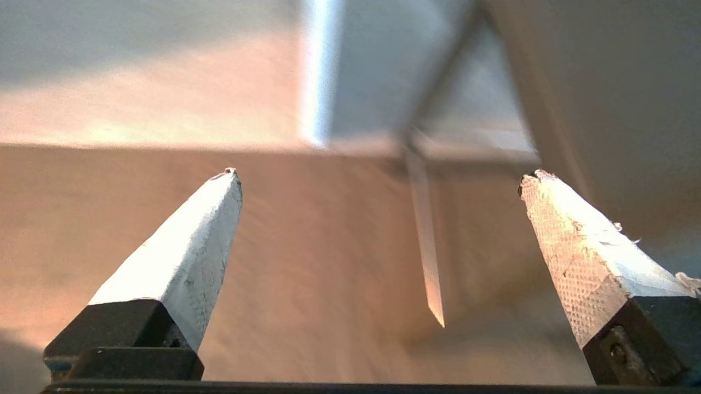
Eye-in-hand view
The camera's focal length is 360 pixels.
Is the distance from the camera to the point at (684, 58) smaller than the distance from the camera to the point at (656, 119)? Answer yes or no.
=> no
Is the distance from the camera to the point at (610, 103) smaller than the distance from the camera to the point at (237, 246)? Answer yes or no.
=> yes
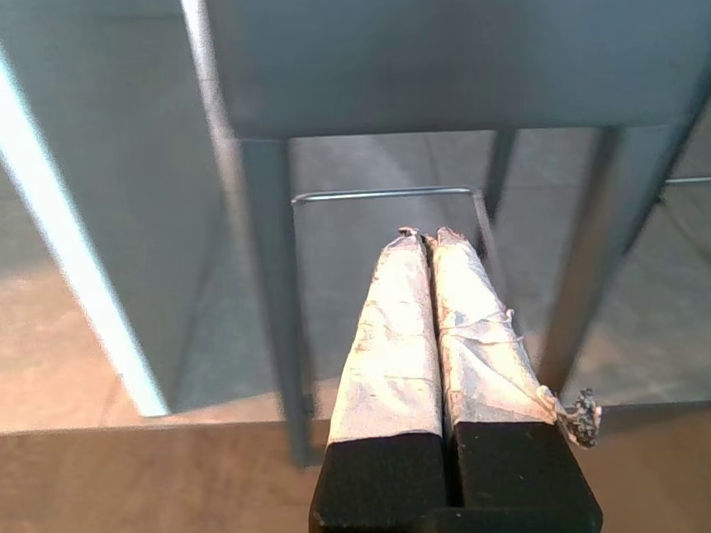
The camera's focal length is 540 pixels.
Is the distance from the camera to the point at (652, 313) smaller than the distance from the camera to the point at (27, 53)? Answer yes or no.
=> no
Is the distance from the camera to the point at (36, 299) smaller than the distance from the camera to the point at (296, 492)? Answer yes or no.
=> no
